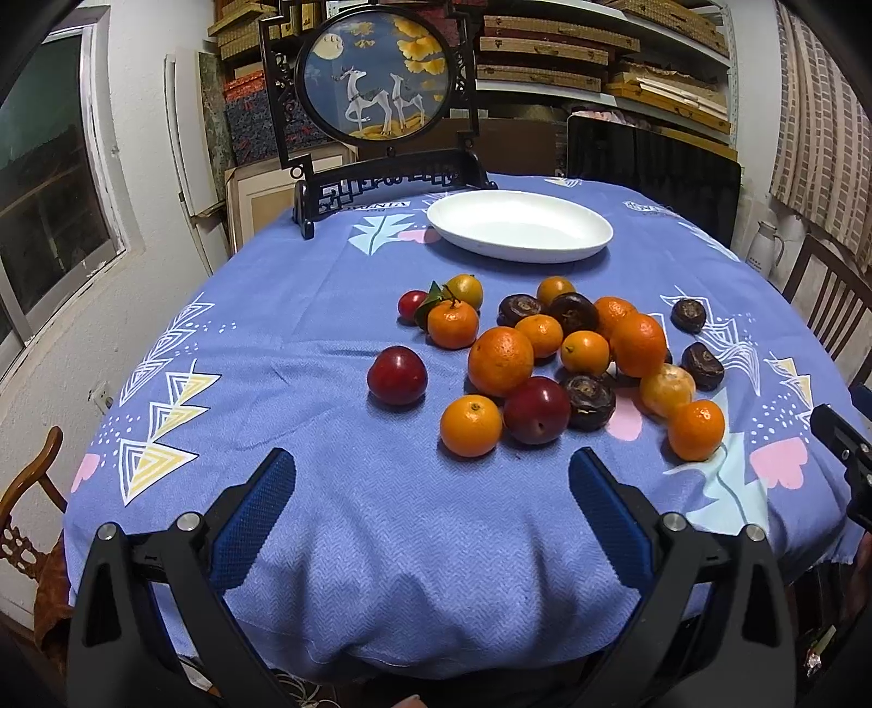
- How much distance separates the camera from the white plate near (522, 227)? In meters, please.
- Its depth is about 0.457 meters.
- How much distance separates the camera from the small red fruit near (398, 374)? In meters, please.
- Its depth is about 0.208 meters.
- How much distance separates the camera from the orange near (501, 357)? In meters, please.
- Its depth is about 0.206 meters.
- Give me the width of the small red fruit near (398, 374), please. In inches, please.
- About 1.5 inches across.
